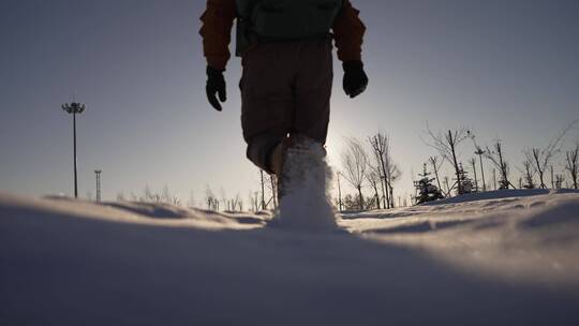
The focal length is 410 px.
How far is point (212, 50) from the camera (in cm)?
205.2
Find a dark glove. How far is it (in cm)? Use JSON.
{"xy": [216, 87], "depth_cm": 211.6}
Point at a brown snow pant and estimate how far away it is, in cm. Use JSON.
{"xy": [285, 94], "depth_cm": 192.2}
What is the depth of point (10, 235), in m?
0.716
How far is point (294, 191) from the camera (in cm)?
151.5
